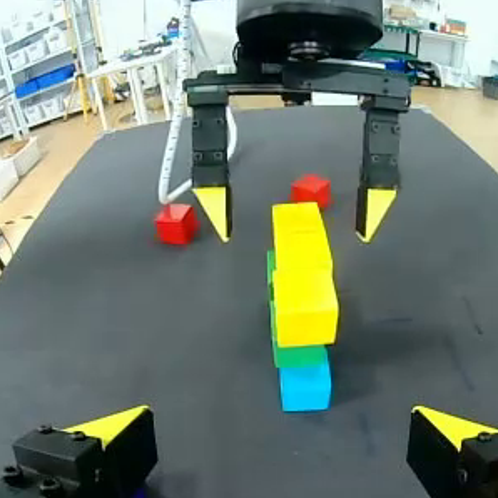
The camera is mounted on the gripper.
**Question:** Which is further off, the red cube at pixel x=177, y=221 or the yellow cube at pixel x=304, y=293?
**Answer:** the red cube

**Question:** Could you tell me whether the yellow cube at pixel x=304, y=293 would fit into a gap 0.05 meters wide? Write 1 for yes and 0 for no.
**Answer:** 1

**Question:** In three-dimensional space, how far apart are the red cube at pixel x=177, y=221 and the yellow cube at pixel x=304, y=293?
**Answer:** 0.202 meters

